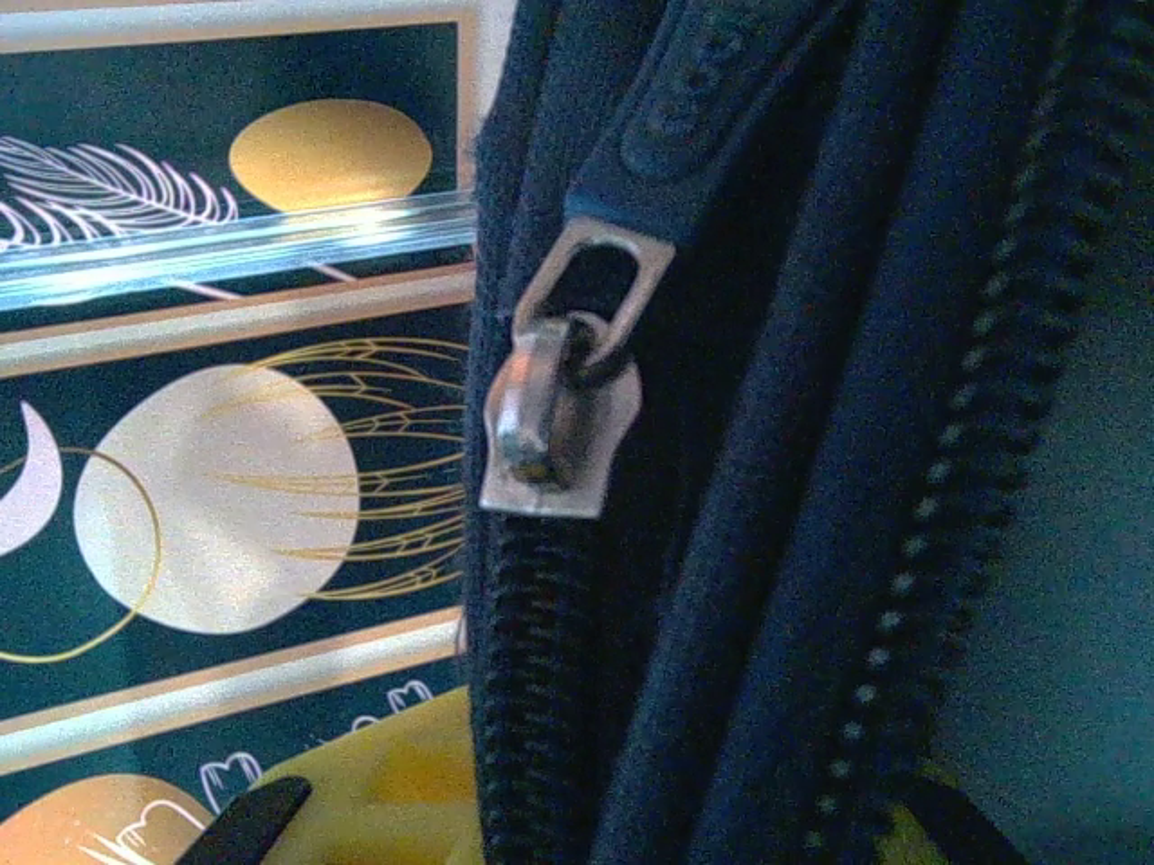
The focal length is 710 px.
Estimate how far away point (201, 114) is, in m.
0.566
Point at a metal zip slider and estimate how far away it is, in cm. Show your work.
Pixel: (563, 404)
Endpoints: (511, 354), (641, 396)
Apparent span = √((641 − 511)² + (396 − 354)²) = 137 px
Physical span ≈ 1.3 cm
Depth = focal length × physical span / apparent span = 710 × 1.3 / 137 = 6.7 cm
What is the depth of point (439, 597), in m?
0.675
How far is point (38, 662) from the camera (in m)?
0.608
